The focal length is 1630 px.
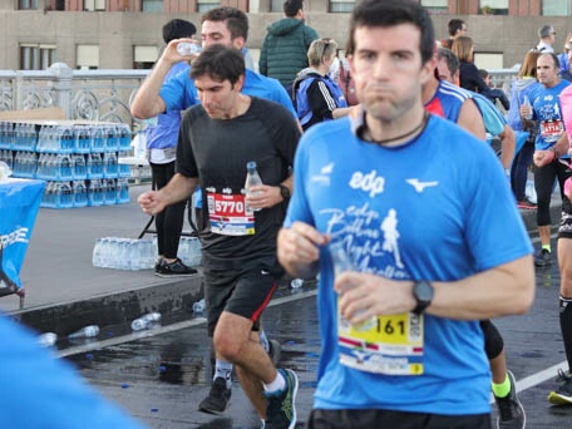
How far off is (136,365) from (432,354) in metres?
5.96

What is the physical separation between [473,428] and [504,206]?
0.59 m

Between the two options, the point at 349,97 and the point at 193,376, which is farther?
the point at 349,97

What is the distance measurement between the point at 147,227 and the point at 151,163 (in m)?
0.53

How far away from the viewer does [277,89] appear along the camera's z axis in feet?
26.9

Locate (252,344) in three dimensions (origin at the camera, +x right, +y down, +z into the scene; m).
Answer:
(-0.15, 0.58, 7.37)

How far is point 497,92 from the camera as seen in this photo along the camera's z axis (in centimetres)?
1829

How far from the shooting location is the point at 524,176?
58.0 ft

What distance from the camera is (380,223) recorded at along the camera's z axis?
14.1ft

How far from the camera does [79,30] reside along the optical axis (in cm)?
6927

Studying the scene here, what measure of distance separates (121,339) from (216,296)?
360cm

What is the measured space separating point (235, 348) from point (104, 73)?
14.1 m

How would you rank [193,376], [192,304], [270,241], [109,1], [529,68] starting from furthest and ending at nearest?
[109,1], [529,68], [192,304], [193,376], [270,241]

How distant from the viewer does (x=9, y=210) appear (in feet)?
35.7

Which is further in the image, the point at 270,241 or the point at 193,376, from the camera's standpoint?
the point at 193,376

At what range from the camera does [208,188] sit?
24.8 ft

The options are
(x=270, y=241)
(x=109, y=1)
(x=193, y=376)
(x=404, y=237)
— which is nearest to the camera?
(x=404, y=237)

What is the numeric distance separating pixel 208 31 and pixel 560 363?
3.11 m

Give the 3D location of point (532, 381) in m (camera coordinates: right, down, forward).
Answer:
(1.44, 0.98, 9.53)

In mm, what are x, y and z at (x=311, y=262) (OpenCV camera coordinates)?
(69, 129, 4372)

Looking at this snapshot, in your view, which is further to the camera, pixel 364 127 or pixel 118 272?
pixel 118 272

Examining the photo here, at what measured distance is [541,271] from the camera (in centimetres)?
1477

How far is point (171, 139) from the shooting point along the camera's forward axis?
42.4 ft
